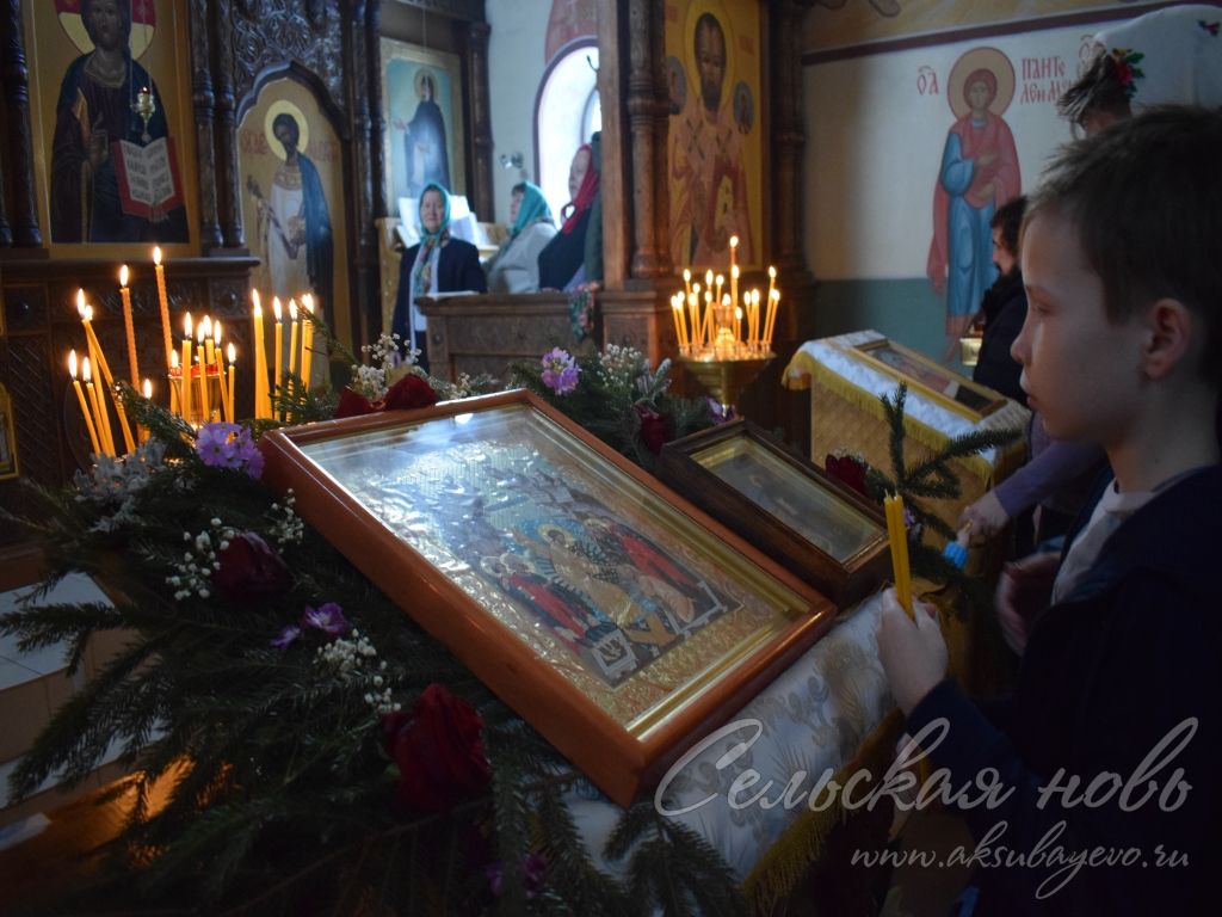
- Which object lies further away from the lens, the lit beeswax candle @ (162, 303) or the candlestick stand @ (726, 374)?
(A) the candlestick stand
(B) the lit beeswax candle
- A
